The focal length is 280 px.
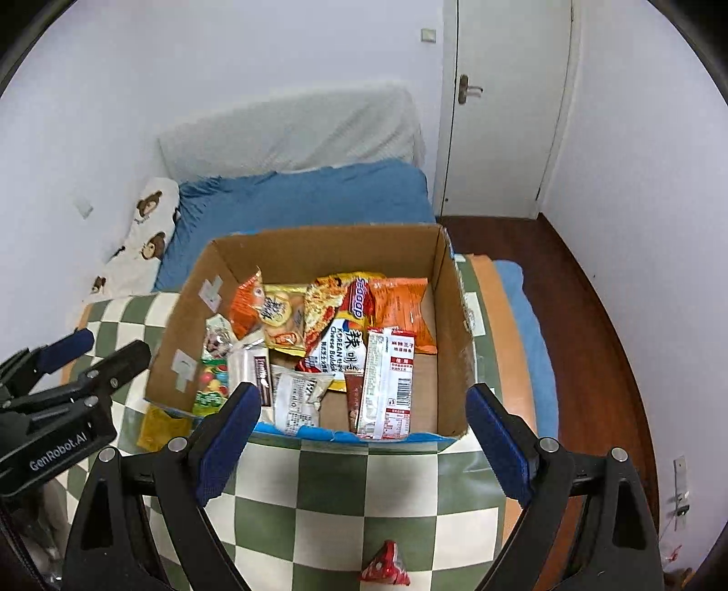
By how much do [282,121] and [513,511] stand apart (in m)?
1.717

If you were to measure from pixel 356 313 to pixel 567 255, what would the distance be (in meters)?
1.981

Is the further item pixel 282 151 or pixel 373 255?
pixel 282 151

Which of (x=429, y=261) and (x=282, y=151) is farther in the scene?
(x=282, y=151)

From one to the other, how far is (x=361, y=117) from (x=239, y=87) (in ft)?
2.343

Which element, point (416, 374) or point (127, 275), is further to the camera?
point (127, 275)

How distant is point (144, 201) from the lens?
106.5cm

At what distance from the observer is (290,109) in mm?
1191

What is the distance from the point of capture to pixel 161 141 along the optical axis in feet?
3.809

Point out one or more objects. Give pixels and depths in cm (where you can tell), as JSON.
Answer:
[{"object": "orange flat bag", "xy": [403, 307], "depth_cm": 34.4}, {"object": "white door", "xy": [504, 104], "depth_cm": 118.3}, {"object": "small red wrapper", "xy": [384, 565]}, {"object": "dark wooden floor", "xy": [591, 341], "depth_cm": 121.4}]

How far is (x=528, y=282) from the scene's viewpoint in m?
1.500

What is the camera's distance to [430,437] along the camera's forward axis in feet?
0.631

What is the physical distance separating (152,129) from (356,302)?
1.822m

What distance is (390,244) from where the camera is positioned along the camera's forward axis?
1.171ft

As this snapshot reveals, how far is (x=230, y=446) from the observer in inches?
3.08

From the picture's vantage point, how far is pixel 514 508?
0.735ft

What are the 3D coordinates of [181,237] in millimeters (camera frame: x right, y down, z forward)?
(-868, -341, 1124)

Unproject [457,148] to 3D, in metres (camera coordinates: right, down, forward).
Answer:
(0.593, -0.995, 1.472)
